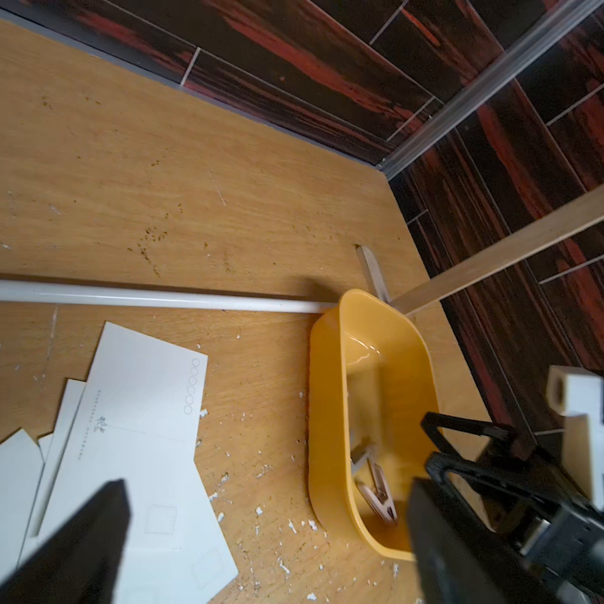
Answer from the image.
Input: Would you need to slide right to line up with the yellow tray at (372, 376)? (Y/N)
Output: Y
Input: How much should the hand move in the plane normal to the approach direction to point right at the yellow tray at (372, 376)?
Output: right 14.5 centimetres, down 18.9 centimetres
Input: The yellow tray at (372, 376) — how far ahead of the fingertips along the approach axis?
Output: 29.5 centimetres
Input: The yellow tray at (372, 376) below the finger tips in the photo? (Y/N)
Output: N
